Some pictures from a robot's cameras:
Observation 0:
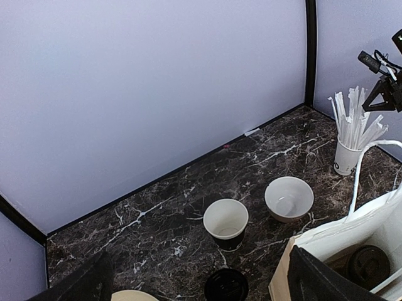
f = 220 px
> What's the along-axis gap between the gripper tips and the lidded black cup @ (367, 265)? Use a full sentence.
Along the tool axis, the lidded black cup @ (367, 265) sits beyond the tool tip by 7.7 cm.
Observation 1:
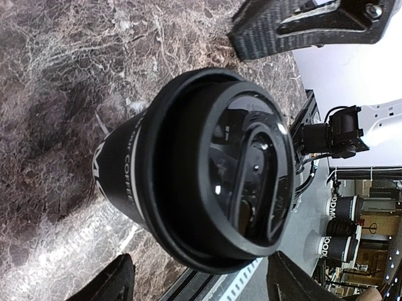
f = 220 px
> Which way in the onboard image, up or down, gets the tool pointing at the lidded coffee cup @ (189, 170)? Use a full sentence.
In image space, the end effector points at the lidded coffee cup @ (189, 170) after moving up.
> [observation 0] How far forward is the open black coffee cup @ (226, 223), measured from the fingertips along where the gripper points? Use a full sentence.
The gripper's remaining advance to be level with the open black coffee cup @ (226, 223) is 26.8 cm.
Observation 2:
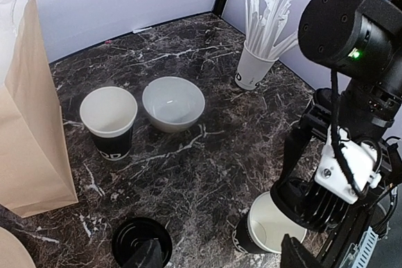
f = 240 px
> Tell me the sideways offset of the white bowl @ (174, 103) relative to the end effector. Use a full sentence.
The left/right gap between the gripper fingers and the white bowl @ (174, 103) measures 8.9 cm to the left.
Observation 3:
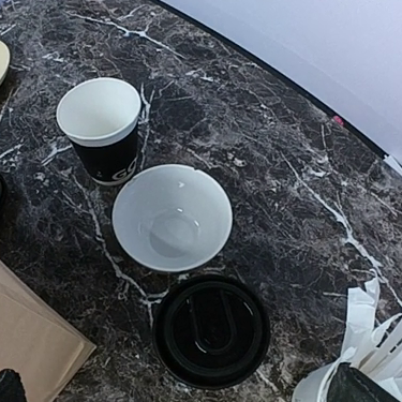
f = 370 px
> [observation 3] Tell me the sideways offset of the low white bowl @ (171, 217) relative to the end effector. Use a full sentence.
The arm's lateral step to align the jaws with the low white bowl @ (171, 217) is 0.8 cm to the left.
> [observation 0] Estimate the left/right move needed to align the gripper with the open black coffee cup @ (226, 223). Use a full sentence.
Centering the tool tip on the open black coffee cup @ (226, 223) calls for a sideways translation of 6.0 cm to the right.
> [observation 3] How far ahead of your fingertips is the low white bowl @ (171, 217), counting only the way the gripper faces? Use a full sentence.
The forward offset of the low white bowl @ (171, 217) from the gripper's fingertips along the tool axis is 30.2 cm.
